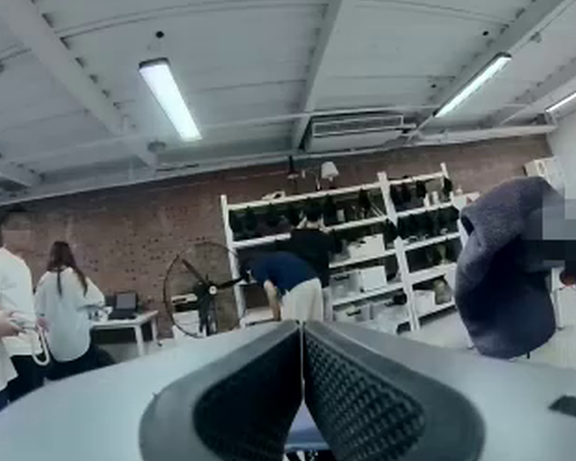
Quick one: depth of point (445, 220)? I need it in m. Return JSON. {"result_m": 3.411}
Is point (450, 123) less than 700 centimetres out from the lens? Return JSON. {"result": true}
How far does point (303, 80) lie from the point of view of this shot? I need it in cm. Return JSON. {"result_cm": 263.8}
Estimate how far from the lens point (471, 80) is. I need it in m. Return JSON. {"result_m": 2.286}
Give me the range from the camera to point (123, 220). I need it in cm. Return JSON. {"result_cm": 368.7}
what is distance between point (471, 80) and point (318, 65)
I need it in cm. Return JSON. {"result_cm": 165.1}
